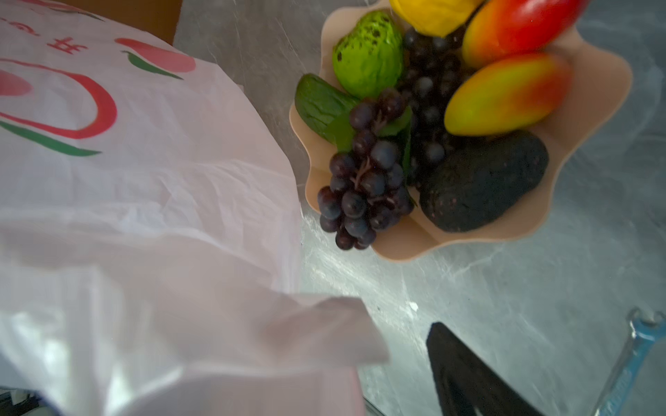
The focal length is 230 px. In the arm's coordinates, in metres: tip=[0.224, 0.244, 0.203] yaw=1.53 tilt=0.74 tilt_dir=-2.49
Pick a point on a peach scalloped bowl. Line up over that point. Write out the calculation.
Peach scalloped bowl: pixel (407, 248)
Spot straight below the gripper: (408, 261)
Error right in the picture ~ 0.010 m
Error up in the picture ~ 0.019 m
Picture right, in the arm's axes = (cos(yaw), sin(yaw)) = (cos(1.53), sin(1.53)) = (0.041, 0.999)
Picture up, in the arm's axes = (-sin(yaw), cos(yaw)) = (-0.999, 0.041)
Move = error right * picture right + error up * picture up = 0.010 * (0.041, 0.999) + 0.019 * (-0.999, 0.041) = (-0.019, 0.011) m
New position = tip + move = (0.224, 0.244) + (-0.019, 0.011) = (0.205, 0.255) m
Length of the move = sqrt((-0.019)**2 + 0.011**2) = 0.022 m
Lined up to begin with (within 0.02 m)? 0.022 >= 0.02, so no
